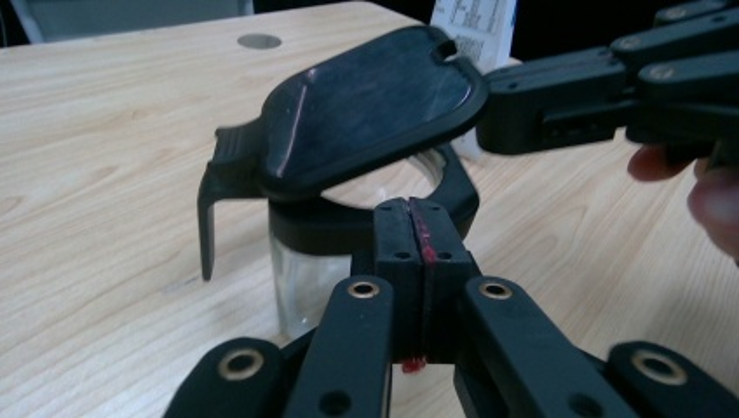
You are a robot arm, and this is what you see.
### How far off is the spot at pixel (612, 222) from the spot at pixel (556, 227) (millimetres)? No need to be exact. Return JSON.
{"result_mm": 46}

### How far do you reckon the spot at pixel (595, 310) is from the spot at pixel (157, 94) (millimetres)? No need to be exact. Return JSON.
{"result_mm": 360}

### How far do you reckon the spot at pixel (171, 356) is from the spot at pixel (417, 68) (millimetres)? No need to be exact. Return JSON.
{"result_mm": 153}

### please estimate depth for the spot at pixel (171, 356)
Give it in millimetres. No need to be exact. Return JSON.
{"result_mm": 162}

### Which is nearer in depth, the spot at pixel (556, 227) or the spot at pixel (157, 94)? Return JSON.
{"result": "spot at pixel (556, 227)"}

